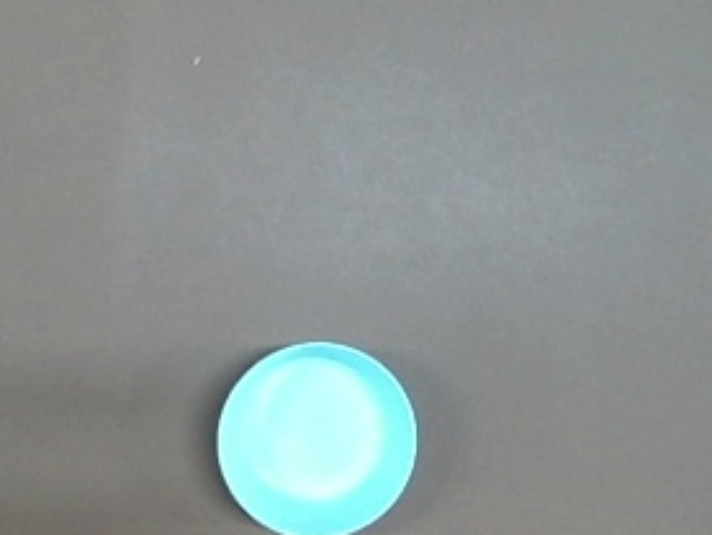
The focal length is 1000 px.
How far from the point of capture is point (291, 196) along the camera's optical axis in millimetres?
633

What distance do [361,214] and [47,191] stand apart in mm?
196

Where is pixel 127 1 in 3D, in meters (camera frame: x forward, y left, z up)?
(0.622, 0.140, 0.161)

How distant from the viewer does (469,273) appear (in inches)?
25.38

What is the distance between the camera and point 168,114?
624 millimetres

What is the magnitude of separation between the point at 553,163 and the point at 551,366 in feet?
0.421

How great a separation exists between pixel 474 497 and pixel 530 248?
165mm

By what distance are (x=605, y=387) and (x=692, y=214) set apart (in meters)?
0.122

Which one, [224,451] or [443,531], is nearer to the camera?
[224,451]

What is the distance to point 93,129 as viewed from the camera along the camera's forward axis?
62.0 cm

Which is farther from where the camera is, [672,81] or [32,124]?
[672,81]

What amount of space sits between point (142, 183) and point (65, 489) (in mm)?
201

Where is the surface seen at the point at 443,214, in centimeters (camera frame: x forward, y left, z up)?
(64.3, -5.4, 3.2)

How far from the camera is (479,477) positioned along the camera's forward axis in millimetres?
646

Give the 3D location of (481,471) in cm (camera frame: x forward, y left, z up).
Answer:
(64.6, -8.2, -13.4)

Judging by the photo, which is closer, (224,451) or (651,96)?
(224,451)

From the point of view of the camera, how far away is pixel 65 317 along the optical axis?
618 millimetres

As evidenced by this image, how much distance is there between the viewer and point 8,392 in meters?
0.614

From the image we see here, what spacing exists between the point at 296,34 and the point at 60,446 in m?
0.297

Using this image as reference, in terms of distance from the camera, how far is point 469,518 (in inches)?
25.38

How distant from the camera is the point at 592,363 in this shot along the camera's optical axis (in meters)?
0.652
